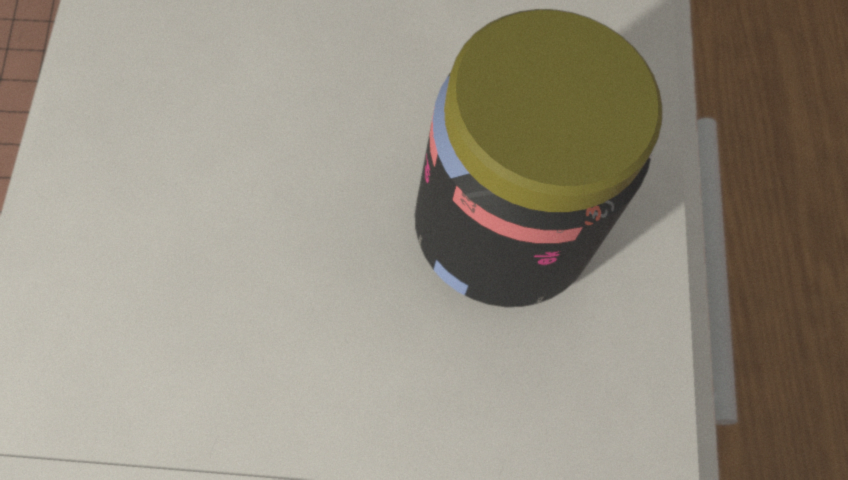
Q1. Range to the jar at (x=533, y=154)? [m]
A1. 0.260 meters.

Q2. How far back from the lens is point (x=129, y=351)? [m]
A2. 0.323 meters.

Q3. Which one is closer to the lens, point (x=704, y=353) or point (x=718, y=192), in this image?
A3. Point (x=704, y=353).

Q4. Find the depth of point (x=716, y=255). [m]
A4. 0.438 meters.

Q5. What depth would a depth sensor at the camera report for point (x=667, y=53)? [m]
A5. 0.396 meters.

Q6. Work out how far point (x=241, y=423) is from the camera's viewpoint. [m]
A6. 0.317 meters.

Q7. For the log: distance between point (x=622, y=299) and the jar at (x=533, y=154)? [m]
A7. 0.109 meters.

